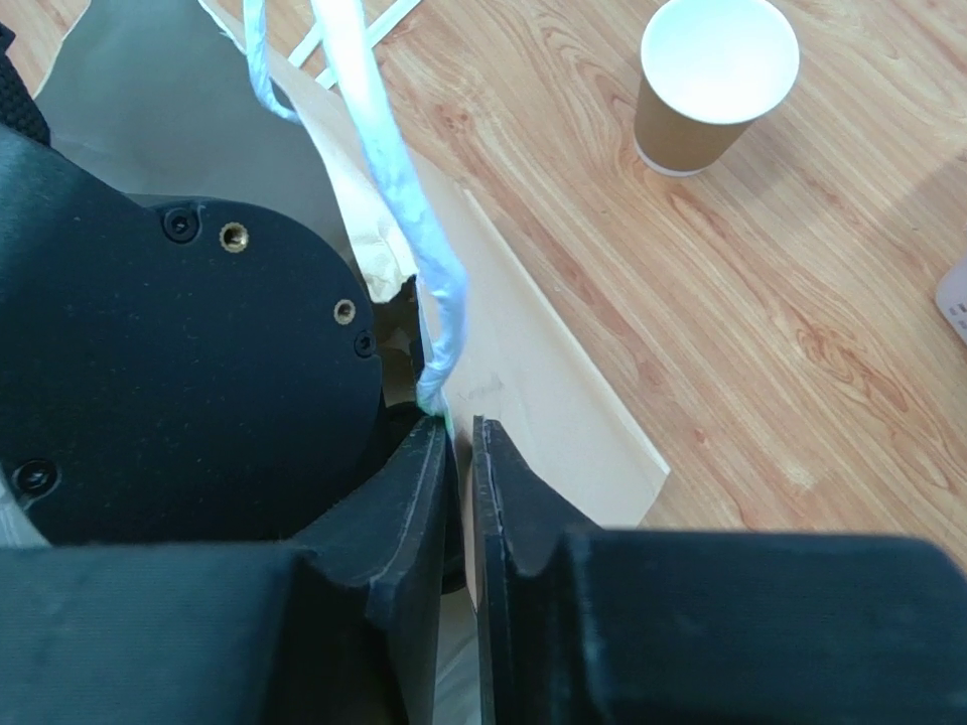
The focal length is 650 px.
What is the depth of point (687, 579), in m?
0.033
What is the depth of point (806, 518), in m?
0.404
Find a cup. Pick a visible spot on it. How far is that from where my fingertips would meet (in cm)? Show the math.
Where the fingertips would meet: at (455, 435), depth ≈ 14.9 cm
Cup: at (719, 43), depth ≈ 37.4 cm
Forward = object depth − fingertip depth = 37.4 − 14.9 = 22.5 cm
Right of the fingertips ≈ 15.2 cm
Down from the fingertips ≈ -20.1 cm
Straight-line distance = √(forward² + right² + down²) = √(22.5² + 15.2² + (-20.1)²) = 33.8 cm
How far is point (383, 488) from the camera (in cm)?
10.1
